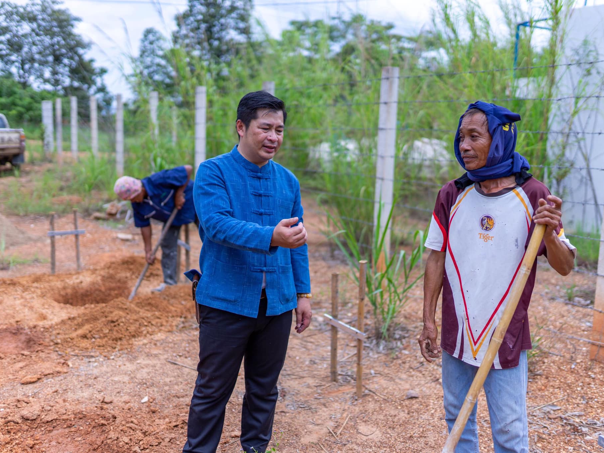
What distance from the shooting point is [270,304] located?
216 centimetres

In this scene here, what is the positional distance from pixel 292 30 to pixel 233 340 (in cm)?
650

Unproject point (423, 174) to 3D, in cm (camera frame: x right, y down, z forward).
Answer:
(162, -68, 690)

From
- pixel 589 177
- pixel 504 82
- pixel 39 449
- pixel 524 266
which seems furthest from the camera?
pixel 589 177

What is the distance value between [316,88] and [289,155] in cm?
92

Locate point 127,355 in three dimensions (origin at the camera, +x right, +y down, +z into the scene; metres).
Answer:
(-1.21, 0.89, 3.65)

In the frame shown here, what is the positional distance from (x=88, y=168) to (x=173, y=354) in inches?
263

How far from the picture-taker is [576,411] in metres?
2.70

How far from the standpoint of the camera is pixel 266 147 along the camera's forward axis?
6.99 feet

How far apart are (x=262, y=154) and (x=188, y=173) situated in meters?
2.75

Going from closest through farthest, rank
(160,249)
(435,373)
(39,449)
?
1. (39,449)
2. (435,373)
3. (160,249)

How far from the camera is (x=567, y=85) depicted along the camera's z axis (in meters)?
5.31

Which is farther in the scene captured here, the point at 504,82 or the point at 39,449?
the point at 504,82

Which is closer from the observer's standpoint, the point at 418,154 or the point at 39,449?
the point at 39,449

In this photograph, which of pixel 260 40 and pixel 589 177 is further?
pixel 260 40

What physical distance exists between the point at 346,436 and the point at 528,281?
136cm

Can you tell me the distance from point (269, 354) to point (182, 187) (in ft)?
8.97

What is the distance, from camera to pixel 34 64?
21.7m

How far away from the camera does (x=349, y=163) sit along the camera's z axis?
559 centimetres

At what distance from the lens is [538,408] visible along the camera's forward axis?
2.76 meters

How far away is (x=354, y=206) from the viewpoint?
5261 millimetres

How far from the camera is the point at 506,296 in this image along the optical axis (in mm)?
1785

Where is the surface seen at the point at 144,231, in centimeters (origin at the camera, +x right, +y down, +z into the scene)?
(-143, 5, 480)
